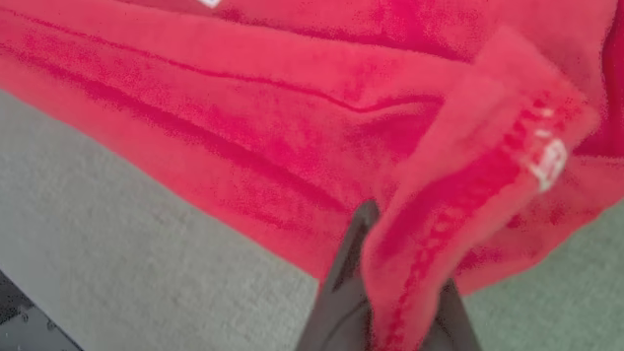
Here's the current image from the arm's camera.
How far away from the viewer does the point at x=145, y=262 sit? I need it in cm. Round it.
18

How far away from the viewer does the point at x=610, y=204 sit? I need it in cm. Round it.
11

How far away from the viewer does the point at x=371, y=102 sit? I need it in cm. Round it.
13

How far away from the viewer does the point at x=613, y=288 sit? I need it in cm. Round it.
12

